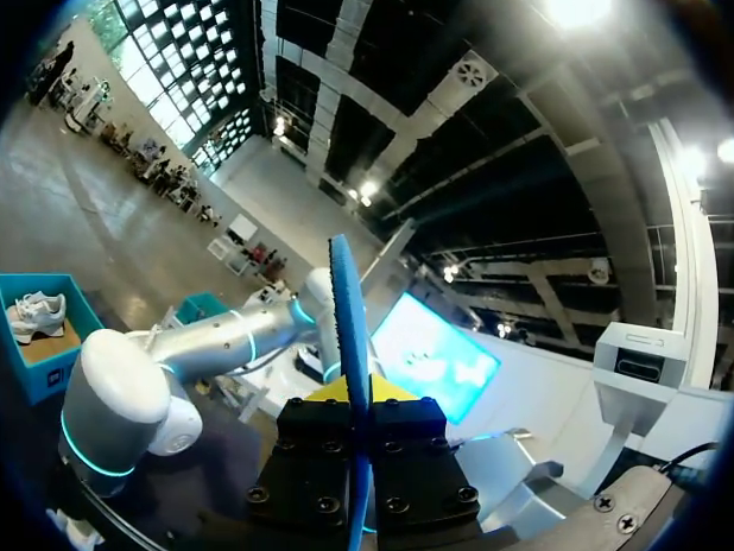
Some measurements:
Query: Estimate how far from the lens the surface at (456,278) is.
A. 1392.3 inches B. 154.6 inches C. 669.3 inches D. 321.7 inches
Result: D. 321.7 inches
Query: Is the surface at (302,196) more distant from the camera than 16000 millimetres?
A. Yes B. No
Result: B. No
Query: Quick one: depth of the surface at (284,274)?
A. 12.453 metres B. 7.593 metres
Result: B. 7.593 metres
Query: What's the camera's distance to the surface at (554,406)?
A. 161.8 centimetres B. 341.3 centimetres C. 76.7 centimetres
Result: A. 161.8 centimetres
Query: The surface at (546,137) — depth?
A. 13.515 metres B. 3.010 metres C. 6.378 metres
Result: B. 3.010 metres
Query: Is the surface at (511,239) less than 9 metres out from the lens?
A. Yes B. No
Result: A. Yes
